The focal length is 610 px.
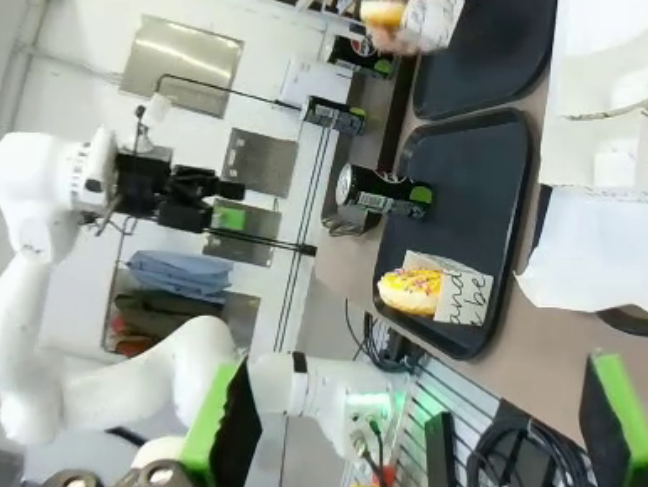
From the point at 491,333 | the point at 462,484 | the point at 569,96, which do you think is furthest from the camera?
the point at 462,484

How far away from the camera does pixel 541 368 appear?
0.49 metres

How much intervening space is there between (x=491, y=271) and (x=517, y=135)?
0.14 meters

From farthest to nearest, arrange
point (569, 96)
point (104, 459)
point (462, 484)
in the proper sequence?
point (104, 459)
point (462, 484)
point (569, 96)

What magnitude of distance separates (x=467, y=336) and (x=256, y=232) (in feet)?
12.51

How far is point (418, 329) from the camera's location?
722 mm

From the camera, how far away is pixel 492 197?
2.026 feet

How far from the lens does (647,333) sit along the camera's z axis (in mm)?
361

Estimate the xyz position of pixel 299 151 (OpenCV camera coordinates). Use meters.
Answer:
(-0.179, -0.650, 4.312)

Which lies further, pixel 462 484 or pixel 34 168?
pixel 462 484

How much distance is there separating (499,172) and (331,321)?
3377 millimetres

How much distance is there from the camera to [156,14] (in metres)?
3.94

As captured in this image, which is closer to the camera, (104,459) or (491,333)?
(491,333)

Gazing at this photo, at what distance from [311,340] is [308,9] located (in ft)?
7.55

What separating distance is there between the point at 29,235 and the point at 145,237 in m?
3.47

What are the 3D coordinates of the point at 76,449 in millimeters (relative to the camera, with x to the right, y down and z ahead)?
(-1788, 1467, 3945)

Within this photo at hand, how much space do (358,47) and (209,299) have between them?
3443mm

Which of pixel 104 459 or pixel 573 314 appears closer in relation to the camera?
pixel 573 314

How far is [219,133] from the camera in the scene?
4174 mm

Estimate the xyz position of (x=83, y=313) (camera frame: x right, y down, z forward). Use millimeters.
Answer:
(-1724, 508, 4107)

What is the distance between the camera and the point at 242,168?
167.37 inches

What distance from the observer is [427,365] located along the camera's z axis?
1.00 meters

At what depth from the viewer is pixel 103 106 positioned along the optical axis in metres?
3.95
